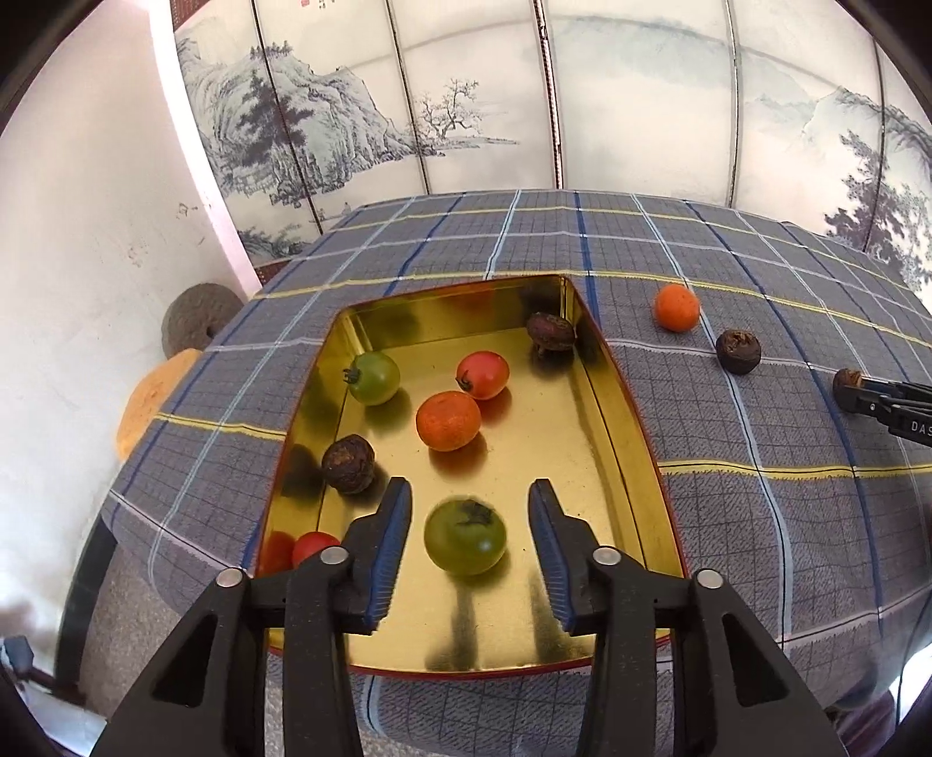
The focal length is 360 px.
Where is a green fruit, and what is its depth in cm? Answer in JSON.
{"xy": [464, 534], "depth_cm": 14.1}
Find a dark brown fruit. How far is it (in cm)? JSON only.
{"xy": [348, 463], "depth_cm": 19.1}
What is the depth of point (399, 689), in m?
0.122
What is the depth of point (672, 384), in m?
0.221
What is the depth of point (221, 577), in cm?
6.2
